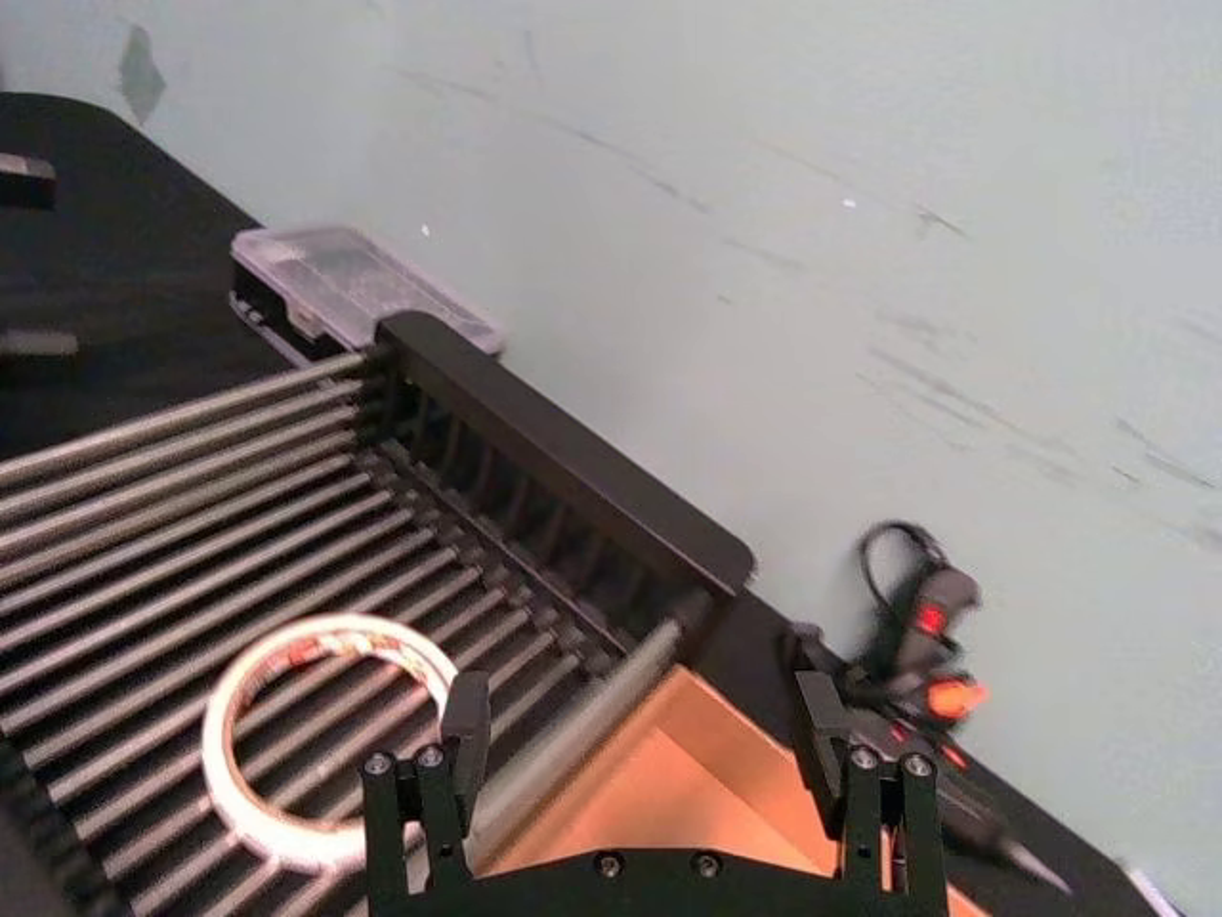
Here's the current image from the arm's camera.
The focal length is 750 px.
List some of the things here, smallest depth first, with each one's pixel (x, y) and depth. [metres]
- white tape roll: [296, 843]; 0.238 m
- orange box: [686, 768]; 0.327 m
- clear plastic case: [333, 281]; 0.454 m

